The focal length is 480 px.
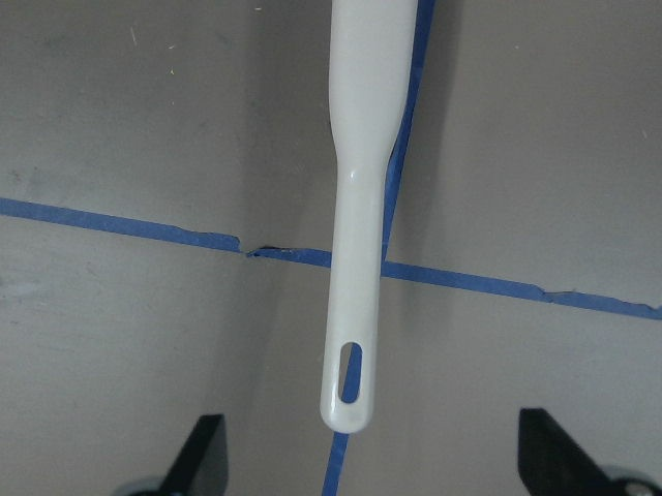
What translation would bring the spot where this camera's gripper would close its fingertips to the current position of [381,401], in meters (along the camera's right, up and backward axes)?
(0.020, -0.043, -0.157)

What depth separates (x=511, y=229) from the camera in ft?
0.966

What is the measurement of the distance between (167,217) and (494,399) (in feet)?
0.790

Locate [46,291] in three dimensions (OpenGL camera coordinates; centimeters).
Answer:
(-17.5, -2.6, -29.3)

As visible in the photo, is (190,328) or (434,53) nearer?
(434,53)

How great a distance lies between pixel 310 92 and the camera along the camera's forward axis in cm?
27.3

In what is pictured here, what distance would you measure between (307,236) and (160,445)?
173mm

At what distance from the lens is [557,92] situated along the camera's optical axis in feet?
0.908

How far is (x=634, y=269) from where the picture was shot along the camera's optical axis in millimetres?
302

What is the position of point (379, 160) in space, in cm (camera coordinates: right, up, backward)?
(2.2, 4.2, -22.7)

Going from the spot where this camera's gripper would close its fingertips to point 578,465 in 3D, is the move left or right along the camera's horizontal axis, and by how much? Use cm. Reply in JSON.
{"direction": "right", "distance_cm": 4.5}

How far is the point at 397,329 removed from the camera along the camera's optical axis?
306 mm

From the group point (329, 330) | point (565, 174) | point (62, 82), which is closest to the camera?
point (329, 330)

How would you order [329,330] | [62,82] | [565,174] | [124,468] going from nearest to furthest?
[329,330], [62,82], [565,174], [124,468]

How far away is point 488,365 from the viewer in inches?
12.36

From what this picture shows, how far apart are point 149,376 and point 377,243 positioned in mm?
181

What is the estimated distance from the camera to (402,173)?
284 mm

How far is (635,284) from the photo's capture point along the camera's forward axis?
0.999ft

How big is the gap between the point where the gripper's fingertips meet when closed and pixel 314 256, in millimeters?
146

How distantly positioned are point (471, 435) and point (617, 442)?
0.337 feet

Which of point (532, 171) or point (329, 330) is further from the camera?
point (532, 171)

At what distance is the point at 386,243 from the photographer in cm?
29.3

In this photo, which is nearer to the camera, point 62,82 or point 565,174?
point 62,82

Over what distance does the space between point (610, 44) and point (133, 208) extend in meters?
0.291

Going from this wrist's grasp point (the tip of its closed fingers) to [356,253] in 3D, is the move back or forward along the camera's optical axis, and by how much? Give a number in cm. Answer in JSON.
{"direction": "forward", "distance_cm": 6.3}

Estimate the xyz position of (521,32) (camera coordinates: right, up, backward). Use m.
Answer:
(0.106, 0.122, -0.269)

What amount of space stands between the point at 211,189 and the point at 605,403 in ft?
0.963
